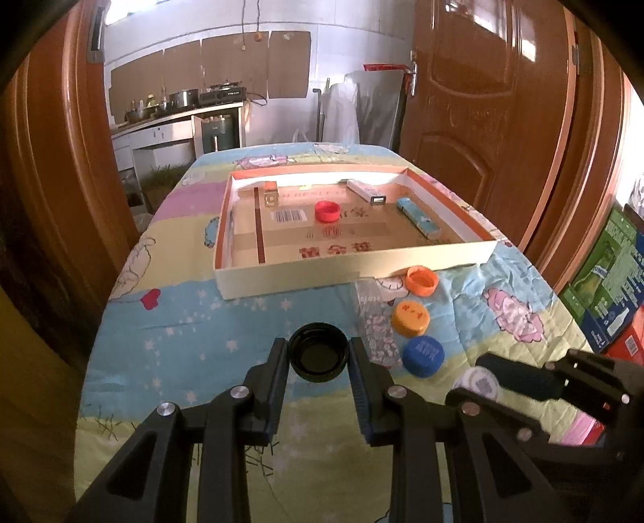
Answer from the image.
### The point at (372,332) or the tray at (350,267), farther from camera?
the tray at (350,267)

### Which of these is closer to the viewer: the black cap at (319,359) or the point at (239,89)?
the black cap at (319,359)

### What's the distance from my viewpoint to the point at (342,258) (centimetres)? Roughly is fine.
approximately 19 cm

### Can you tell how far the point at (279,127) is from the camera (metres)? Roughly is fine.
approximately 1.78 m

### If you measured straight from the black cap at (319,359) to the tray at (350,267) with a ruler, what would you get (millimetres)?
approximately 100 mm

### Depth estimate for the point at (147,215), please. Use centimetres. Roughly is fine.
approximately 106 cm

